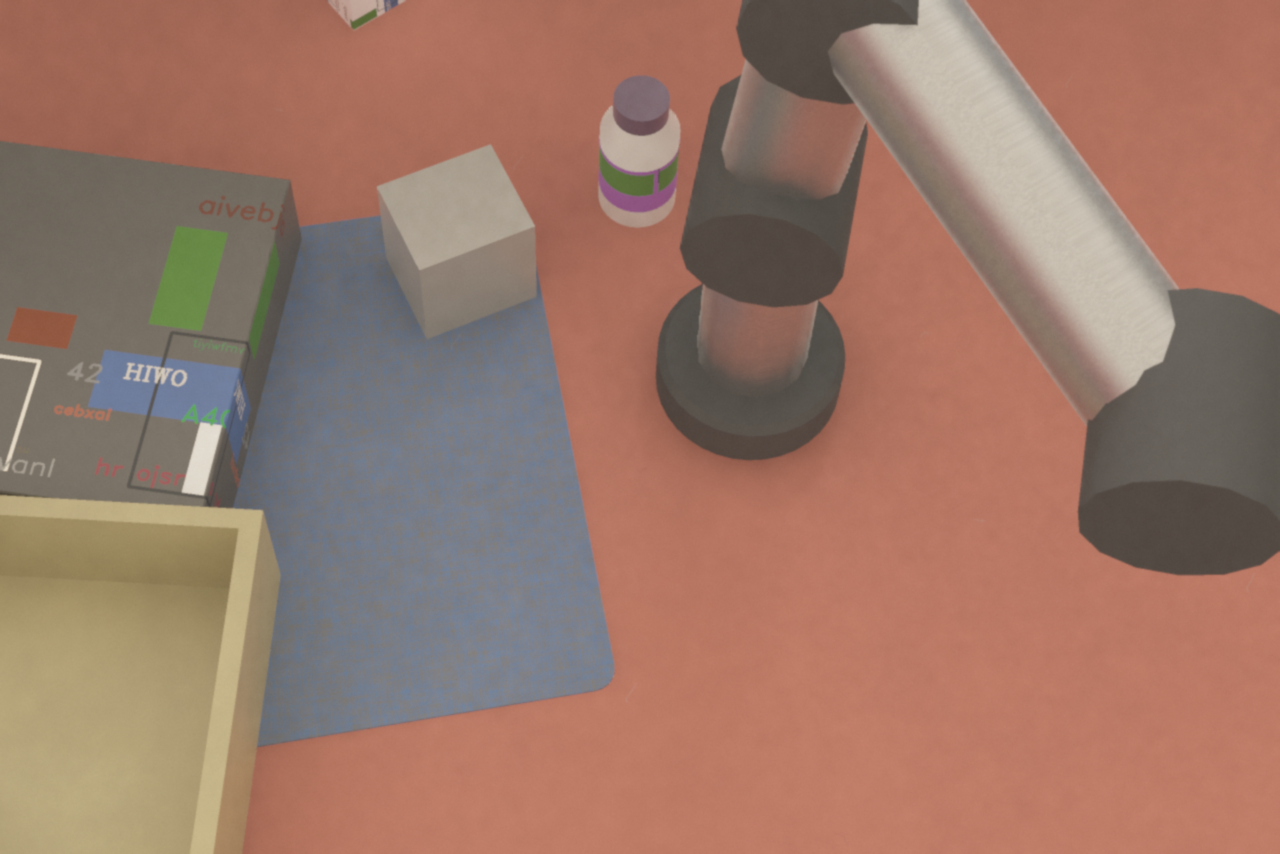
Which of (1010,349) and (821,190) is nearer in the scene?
(821,190)

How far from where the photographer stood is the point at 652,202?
1219 mm

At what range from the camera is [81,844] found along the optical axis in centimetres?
105.7

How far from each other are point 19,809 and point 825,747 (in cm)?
39.2

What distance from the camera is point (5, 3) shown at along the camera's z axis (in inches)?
51.16

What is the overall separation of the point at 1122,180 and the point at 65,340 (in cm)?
59.1

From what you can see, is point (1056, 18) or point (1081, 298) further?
point (1056, 18)

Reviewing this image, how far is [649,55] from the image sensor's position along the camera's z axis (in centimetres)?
129.5

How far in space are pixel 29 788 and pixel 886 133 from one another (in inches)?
20.79

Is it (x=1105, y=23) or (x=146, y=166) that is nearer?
(x=146, y=166)

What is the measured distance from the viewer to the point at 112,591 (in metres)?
1.119

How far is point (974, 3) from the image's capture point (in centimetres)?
132.0

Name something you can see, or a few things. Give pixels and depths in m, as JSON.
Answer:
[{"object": "block", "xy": [458, 240], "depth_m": 1.146}]

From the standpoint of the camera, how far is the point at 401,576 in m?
1.131

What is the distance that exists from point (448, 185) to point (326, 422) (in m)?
0.141

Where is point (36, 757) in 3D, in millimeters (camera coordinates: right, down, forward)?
(-293, 161, 1077)

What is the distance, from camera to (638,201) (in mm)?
1215

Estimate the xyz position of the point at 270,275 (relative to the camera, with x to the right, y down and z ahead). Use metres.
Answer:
(-0.193, -0.079, 1.159)
